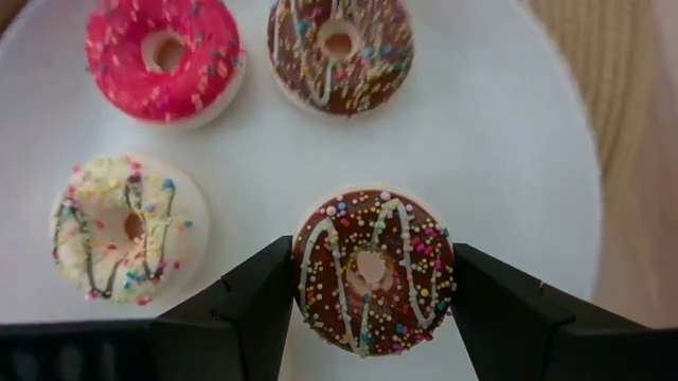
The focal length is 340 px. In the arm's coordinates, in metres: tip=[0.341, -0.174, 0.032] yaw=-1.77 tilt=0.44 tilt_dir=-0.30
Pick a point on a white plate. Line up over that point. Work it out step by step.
White plate: at (509, 138)
Going straight down, the gripper lands at: (373, 253)
Gap right in the picture ≈ 0.043 m
Gap up in the picture ≈ 0.037 m
Picture right, in the arm's axes = (cos(yaw), sin(yaw)) = (cos(-1.77), sin(-1.77)) = (-0.198, -0.980)
Picture up, in the arm's axes = (-sin(yaw), cos(yaw)) = (0.980, -0.198)
Move = gap right × picture right + gap up × picture up = 0.043 × (-0.198, -0.980) + 0.037 × (0.980, -0.198) = (0.028, -0.049) m
Goal = tip + move = (0.341, -0.174) + (0.028, -0.049) = (0.369, -0.223) m
Distance to move = √(0.028² + (-0.049)²) = 0.056 m
Lined up already (within 0.02 m)? 0.056 ≥ 0.02, so no
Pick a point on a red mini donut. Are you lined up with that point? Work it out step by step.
Red mini donut: at (164, 58)
Going straight down, the gripper lands at: (373, 253)
Gap right in the picture ≈ -0.066 m
Gap up in the picture ≈ 0.062 m
Picture right, in the arm's axes = (cos(yaw), sin(yaw)) = (cos(-1.77), sin(-1.77)) = (-0.198, -0.980)
Picture up, in the arm's axes = (-sin(yaw), cos(yaw)) = (0.980, -0.198)
Move = gap right × picture right + gap up × picture up = -0.066 × (-0.198, -0.980) + 0.062 × (0.980, -0.198) = (0.074, 0.052) m
Goal = tip + move = (0.341, -0.174) + (0.074, 0.052) = (0.415, -0.122) m
Distance to move = √(0.074² + 0.052²) = 0.090 m
Lined up (within 0.02 m)? 0.090 ≥ 0.02, so no
